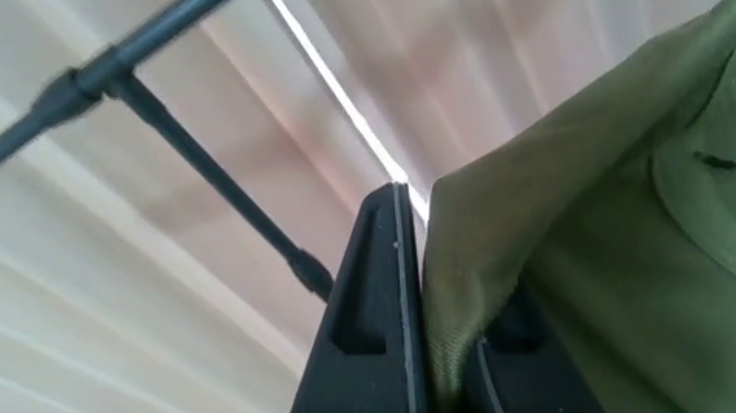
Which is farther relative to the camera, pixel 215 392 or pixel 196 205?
pixel 215 392

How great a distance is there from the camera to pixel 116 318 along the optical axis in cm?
94.4

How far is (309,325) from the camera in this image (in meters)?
1.020

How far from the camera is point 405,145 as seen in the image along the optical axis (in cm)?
78.2

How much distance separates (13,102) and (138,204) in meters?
0.210

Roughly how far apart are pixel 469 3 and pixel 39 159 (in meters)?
0.641

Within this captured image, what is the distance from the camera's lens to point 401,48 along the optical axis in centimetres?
69.0

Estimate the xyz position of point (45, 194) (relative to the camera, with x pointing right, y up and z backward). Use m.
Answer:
(-0.487, 0.017, -0.767)

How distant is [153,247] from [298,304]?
0.286 metres

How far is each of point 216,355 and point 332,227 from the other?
418mm

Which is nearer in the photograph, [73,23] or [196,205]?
[73,23]

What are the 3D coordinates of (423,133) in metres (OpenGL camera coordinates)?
(0.086, 0.113, -0.773)

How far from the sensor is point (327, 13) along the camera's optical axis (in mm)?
652

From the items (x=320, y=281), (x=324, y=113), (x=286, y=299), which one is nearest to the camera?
(x=320, y=281)

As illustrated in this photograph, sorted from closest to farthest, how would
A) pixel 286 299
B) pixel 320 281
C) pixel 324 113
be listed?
1. pixel 320 281
2. pixel 324 113
3. pixel 286 299

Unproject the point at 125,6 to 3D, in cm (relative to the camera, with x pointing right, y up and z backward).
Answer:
(-29.4, 24.3, -62.2)

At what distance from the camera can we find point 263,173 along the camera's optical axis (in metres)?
0.787

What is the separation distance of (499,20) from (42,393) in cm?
115.9

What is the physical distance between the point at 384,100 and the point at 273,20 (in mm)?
188

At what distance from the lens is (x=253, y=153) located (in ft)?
2.506

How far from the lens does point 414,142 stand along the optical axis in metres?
0.780

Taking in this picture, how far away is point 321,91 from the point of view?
710mm

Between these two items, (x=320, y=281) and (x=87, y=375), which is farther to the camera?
(x=87, y=375)
